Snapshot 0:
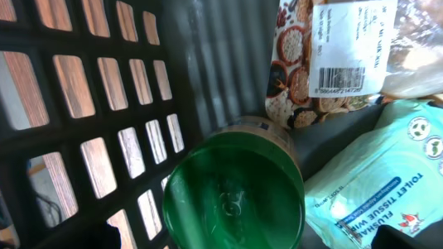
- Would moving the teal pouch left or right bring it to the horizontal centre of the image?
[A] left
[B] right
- [A]
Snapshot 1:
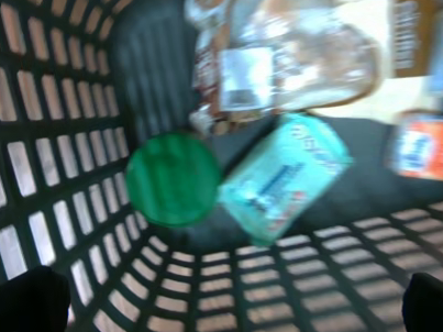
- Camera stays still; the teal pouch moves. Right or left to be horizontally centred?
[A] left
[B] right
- [A]
